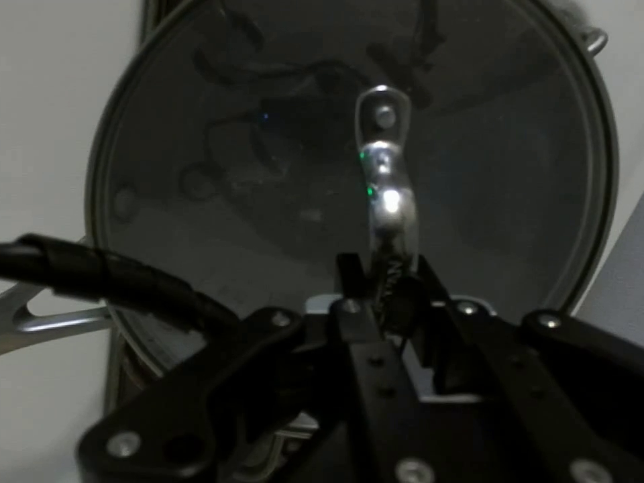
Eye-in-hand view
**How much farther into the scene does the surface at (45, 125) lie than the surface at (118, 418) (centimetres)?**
About 15.7 cm further away.

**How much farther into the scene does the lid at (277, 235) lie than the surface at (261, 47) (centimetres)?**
About 3.0 cm further away.

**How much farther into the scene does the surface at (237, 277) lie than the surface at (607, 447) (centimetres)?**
About 14.2 cm further away.

